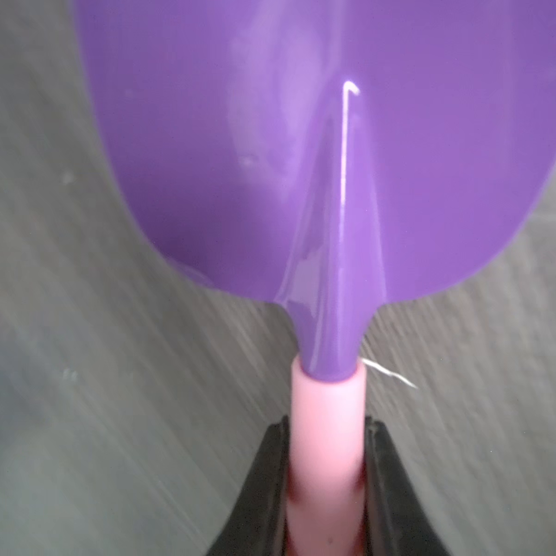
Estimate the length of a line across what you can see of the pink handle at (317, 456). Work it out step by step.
Actual size ≈ 1.7 cm
Edges: (289, 456), (363, 458)
Size in pixels = √((363 − 289)² + (458 − 456)²) = 74 px
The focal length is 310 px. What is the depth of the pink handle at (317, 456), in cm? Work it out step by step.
Depth = focal length × actual size / size in pixels = 310 × 1.7 / 74 = 7.1 cm
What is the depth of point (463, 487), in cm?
10.9
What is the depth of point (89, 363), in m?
0.120
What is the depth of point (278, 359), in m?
0.104
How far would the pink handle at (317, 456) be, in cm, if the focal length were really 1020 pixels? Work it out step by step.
Depth = focal length × actual size / size in pixels = 1020 × 1.7 / 74 = 23.4 cm
